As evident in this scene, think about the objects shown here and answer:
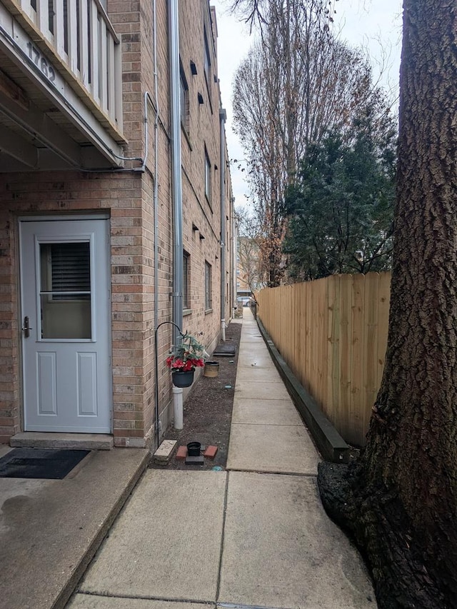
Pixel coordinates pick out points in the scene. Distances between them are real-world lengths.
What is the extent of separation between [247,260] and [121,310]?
1366 inches

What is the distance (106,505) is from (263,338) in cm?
1076

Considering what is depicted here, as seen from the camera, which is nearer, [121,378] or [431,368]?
[431,368]

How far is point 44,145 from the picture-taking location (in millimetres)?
2809

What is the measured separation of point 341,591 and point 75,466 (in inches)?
88.1

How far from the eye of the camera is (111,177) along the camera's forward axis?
3209 millimetres

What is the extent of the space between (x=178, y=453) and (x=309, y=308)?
2620 mm

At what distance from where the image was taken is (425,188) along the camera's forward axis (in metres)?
2.02

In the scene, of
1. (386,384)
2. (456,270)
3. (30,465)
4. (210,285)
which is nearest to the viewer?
(456,270)

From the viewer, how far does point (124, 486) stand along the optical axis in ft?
8.74

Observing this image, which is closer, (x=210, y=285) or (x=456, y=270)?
(x=456, y=270)

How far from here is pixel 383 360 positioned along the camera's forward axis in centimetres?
319

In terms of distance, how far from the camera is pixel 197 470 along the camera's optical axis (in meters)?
3.16

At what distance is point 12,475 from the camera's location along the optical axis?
281 centimetres

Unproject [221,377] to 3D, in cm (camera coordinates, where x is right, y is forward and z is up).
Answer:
(-15, 688, -147)

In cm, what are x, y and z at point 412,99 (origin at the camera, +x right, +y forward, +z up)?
(114, 211, 127)

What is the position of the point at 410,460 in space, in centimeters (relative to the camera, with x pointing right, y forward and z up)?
(106, 200, -92)

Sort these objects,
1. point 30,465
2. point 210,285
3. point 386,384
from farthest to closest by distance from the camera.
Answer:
point 210,285
point 30,465
point 386,384

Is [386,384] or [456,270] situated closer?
[456,270]

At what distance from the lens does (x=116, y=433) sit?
3295mm

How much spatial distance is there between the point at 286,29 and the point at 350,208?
3213 millimetres

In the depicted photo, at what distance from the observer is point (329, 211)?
4.42 metres

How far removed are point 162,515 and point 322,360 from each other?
2.44m
